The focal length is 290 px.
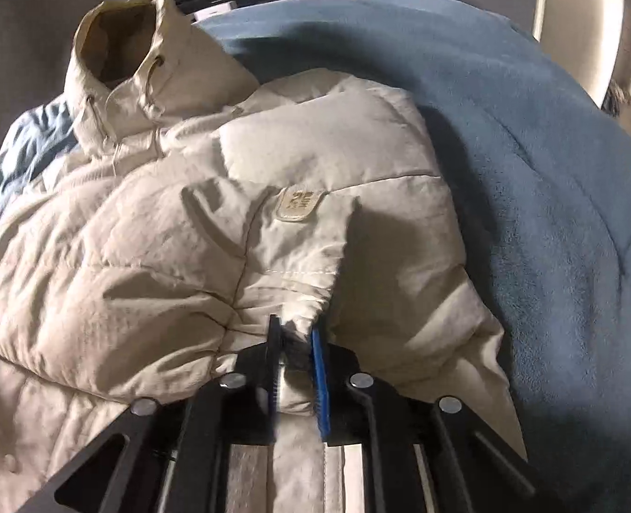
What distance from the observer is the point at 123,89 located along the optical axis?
0.756 feet

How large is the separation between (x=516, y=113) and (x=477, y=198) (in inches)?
5.24

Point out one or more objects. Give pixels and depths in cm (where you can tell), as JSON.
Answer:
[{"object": "bed", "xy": [553, 192]}, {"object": "cream puffer jacket", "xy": [163, 240], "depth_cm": 13.5}, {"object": "hood", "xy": [126, 47], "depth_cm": 26.8}]

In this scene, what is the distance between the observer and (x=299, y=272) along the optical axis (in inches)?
5.10

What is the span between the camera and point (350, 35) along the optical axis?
0.972 feet

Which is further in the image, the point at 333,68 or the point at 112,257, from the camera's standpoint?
the point at 333,68

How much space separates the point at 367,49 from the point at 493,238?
269 millimetres

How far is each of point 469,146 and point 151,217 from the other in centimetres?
24.6

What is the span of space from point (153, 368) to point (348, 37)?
0.401 metres

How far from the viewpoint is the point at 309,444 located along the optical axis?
10.7 cm

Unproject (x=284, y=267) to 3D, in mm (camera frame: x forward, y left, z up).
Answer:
(134, 14, -5)

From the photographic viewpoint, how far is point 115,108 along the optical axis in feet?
0.786

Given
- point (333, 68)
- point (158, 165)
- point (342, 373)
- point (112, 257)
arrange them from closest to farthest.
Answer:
point (342, 373) < point (112, 257) < point (158, 165) < point (333, 68)

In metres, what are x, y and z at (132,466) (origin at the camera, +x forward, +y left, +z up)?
(0.041, 0.039, -0.046)

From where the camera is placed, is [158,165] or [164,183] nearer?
[164,183]

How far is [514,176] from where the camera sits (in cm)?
18.6

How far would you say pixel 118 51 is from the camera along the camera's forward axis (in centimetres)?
26.5

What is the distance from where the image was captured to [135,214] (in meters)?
0.145
